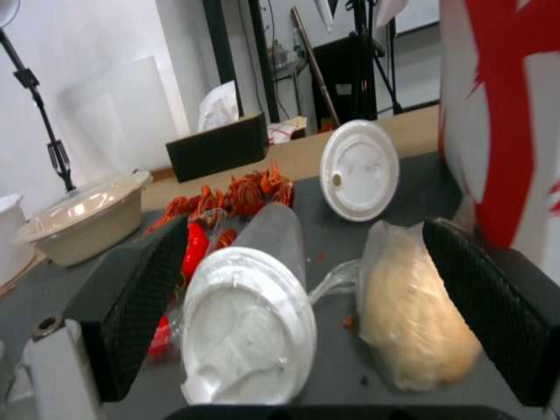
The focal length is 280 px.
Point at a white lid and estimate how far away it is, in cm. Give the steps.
Pixel: (359, 174)
Endpoints: (319, 170), (398, 170)
Span in the image = 398 - 319 = 79 px
True span: about 9.4 cm
Depth = focal length * true span / span in the image = 280 * 9.4 / 79 = 33.3 cm
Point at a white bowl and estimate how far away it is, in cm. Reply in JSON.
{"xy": [96, 216], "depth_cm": 45.8}
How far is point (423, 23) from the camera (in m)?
2.15
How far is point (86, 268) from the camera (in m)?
0.46
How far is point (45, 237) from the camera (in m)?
0.43
